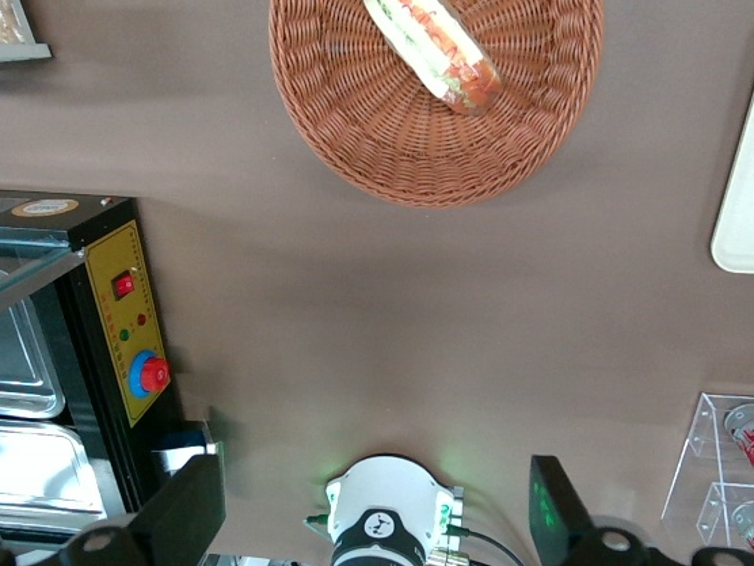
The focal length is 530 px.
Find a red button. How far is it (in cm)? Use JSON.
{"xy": [153, 372], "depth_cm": 63.6}
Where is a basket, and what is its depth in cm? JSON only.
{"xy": [362, 110], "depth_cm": 53.0}
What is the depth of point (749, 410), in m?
0.652
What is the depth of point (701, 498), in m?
0.739
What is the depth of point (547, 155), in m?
0.493
